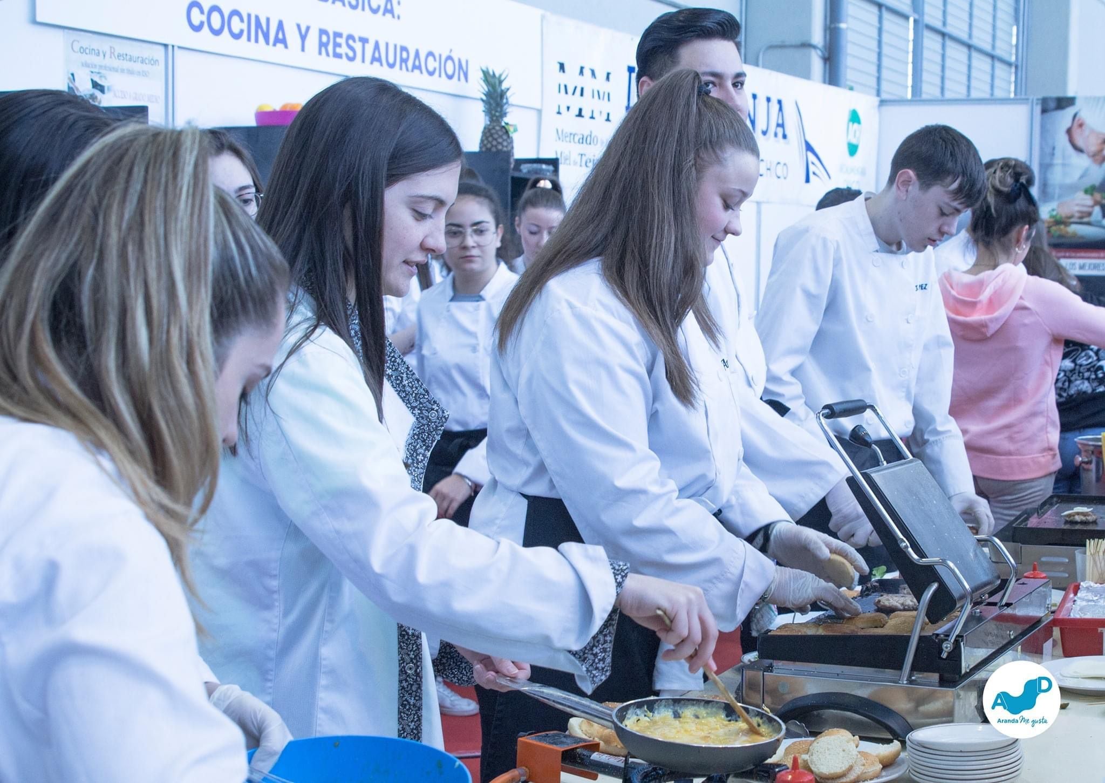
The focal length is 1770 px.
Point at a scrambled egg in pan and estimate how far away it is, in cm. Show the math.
Pixel: (693, 728)
Opposite edges: (626, 721), (766, 737)
Size in the image = sqrt((766 - 626)^2 + (737 - 721)^2) = 141 px
True size: about 21.4 cm
Depth = focal length * true size / size in the image = 1770 * 21.4 / 141 = 268.6 cm
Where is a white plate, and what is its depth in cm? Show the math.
Pixel: (960, 737)
Opposite edges: (906, 737), (1016, 740)
Size in the image = sqrt((1016 - 906)^2 + (740 - 737)^2) = 110 px
True size: about 16.3 cm
Depth = focal length * true size / size in the image = 1770 * 16.3 / 110 = 262.3 cm
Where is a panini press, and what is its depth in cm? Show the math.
Pixel: (939, 590)
Opposite edges: (850, 729), (956, 513)
Size in the image = sqrt((956 - 850)^2 + (729 - 513)^2) = 241 px
True size: about 40.1 cm
Depth = focal length * true size / size in the image = 1770 * 40.1 / 241 = 294.5 cm
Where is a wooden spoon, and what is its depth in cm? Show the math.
Pixel: (724, 690)
Opposite edges: (656, 610), (762, 735)
Size in the image = sqrt((762 - 656)^2 + (735 - 610)^2) = 164 px
True size: about 24.6 cm
Depth = focal length * true size / size in the image = 1770 * 24.6 / 164 = 265.5 cm
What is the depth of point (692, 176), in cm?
322.4
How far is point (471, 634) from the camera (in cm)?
255.0
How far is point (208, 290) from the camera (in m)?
2.031
